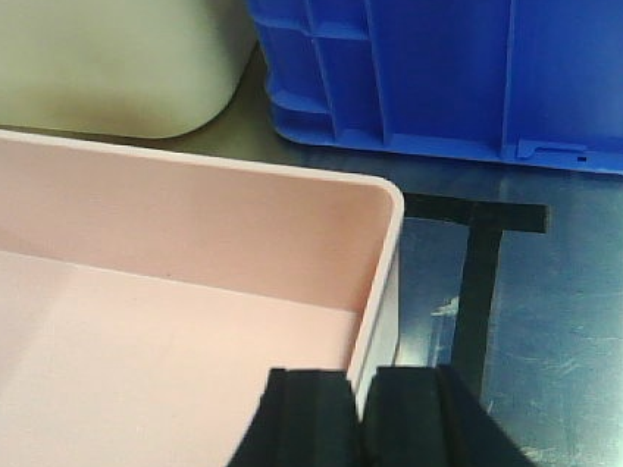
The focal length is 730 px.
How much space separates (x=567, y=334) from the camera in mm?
335

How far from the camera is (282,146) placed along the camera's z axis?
0.430 metres

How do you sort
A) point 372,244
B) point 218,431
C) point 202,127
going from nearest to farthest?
point 372,244
point 218,431
point 202,127

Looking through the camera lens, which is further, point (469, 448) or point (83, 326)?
point (83, 326)

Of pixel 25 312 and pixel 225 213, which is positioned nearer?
pixel 225 213

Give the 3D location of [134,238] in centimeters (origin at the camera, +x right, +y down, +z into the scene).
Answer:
(-8.4, 0.2, 35.4)

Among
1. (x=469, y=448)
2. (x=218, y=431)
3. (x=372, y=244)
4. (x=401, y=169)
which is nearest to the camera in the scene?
(x=469, y=448)

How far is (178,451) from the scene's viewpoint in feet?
1.072

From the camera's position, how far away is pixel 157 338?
1.189 feet

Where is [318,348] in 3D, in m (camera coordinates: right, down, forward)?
(0.003, 0.054, 0.343)

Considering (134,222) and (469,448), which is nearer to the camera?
(469,448)

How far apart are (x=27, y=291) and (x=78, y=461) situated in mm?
103

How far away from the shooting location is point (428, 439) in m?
0.092

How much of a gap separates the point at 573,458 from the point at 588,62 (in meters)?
0.176

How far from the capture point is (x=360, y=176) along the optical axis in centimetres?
27.7

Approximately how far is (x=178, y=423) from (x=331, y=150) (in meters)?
0.176

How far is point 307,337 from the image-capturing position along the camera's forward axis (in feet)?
1.141

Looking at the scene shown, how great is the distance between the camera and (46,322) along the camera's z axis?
14.94 inches

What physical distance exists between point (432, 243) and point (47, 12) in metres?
0.221

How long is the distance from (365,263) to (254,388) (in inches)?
3.14

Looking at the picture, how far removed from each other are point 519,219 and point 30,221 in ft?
0.816

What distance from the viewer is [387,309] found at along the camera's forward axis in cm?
27.2

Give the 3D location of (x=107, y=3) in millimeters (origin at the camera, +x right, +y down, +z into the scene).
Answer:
(-95, -108, 350)
